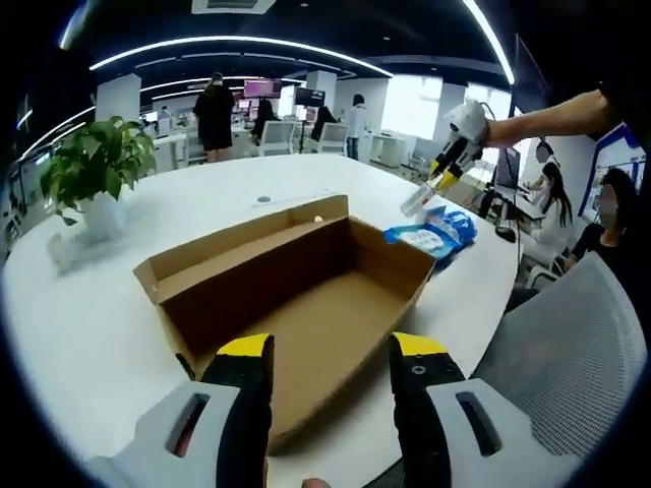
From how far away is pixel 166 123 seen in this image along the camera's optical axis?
3.218 m

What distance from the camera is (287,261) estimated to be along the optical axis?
0.277 meters

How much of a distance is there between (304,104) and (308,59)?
7.898ft

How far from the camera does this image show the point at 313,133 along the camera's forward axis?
10.167ft

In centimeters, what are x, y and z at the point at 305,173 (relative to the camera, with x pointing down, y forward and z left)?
(-27.9, 83.8, 11.2)

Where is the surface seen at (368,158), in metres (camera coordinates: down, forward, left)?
(-1.714, 4.122, -0.724)

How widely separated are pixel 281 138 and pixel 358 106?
1620 mm

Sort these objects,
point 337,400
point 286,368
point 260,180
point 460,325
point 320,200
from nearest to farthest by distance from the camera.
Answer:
point 337,400, point 286,368, point 460,325, point 320,200, point 260,180

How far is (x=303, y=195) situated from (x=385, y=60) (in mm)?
5632

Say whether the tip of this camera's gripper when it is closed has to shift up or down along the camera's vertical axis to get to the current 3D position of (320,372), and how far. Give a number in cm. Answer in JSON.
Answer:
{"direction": "down", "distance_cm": 9.3}

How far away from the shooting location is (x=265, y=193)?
609 millimetres

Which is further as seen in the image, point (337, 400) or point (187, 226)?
point (187, 226)

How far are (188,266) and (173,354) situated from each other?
0.158m

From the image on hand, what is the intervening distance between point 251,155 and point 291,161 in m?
1.958

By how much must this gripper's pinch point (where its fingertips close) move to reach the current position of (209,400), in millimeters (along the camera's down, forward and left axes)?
(3, -76, 40)

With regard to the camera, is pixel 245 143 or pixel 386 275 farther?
pixel 245 143

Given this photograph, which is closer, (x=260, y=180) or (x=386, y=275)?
(x=386, y=275)

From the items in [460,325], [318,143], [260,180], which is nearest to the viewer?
[460,325]

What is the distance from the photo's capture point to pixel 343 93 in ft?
18.661

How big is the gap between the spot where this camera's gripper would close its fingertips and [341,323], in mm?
154

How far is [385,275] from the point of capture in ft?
1.059

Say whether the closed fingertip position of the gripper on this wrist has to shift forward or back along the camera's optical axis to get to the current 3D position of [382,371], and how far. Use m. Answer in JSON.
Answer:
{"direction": "forward", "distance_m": 0.090}

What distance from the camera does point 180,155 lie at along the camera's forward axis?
2.411 meters

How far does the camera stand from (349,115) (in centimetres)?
318.1

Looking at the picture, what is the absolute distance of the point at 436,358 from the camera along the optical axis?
77 mm

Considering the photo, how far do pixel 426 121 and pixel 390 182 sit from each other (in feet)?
15.211

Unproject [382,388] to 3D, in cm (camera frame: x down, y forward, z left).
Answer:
(16.5, 19.5, -5.6)
